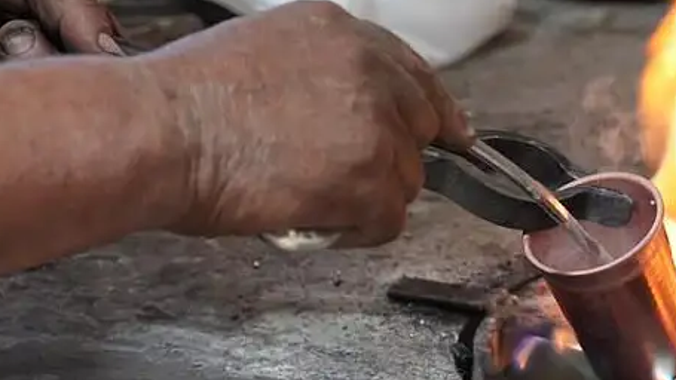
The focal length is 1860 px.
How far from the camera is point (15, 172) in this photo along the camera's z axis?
1589 millimetres

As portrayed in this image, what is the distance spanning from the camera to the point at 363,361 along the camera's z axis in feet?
7.88

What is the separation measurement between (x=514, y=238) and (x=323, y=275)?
310mm

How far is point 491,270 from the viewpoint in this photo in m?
2.67

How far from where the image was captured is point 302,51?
5.82 feet

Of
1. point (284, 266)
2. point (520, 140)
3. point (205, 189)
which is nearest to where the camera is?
point (205, 189)

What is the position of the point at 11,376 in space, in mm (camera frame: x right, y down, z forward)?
(-419, 240, 2418)

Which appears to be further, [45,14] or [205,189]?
[45,14]

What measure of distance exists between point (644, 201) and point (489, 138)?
0.71 feet

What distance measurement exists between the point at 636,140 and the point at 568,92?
1.03 feet

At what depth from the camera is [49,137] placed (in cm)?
161

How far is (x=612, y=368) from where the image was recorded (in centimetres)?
230

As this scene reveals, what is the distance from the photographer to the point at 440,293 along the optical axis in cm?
255

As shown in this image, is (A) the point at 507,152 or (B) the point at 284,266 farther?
(B) the point at 284,266

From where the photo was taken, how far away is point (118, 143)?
1.64 meters

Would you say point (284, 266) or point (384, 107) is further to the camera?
point (284, 266)

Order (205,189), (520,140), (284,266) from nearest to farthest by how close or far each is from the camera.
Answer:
(205,189)
(520,140)
(284,266)

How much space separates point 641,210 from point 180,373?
630 mm

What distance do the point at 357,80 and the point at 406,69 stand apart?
97 millimetres

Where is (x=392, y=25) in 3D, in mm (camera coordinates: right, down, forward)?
(107, -318, 3624)

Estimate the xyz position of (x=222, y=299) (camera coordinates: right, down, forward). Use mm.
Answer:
(-162, 153, 2615)

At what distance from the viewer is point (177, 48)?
178 cm

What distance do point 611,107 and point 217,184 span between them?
1.71 meters
